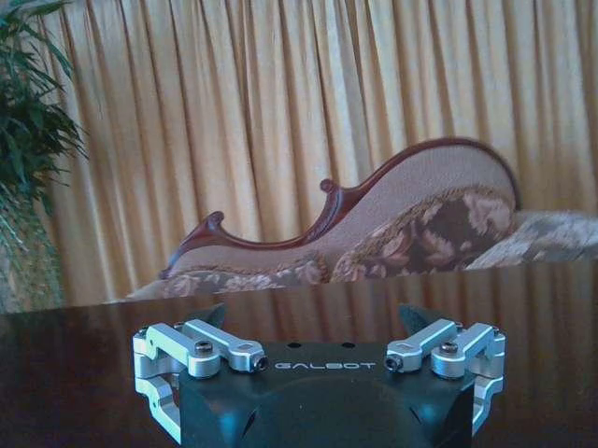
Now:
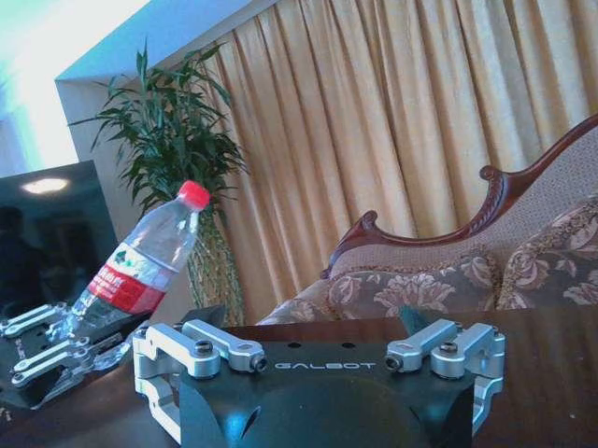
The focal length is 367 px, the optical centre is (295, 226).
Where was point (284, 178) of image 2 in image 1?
[131, 170]
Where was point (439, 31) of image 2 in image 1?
[299, 53]
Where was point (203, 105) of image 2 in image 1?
[33, 68]
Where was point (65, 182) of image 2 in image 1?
out of view
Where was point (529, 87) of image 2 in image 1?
[366, 119]
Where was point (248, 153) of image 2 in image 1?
[90, 136]
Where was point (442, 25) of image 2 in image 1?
[302, 48]
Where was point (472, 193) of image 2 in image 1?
[315, 206]
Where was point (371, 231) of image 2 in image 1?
[216, 231]
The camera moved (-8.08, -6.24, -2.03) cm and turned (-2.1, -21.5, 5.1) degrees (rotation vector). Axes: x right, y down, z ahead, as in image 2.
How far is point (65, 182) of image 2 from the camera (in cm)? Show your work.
Same point in image 1: out of view, so can't triangulate
Depth: about 223.0 cm
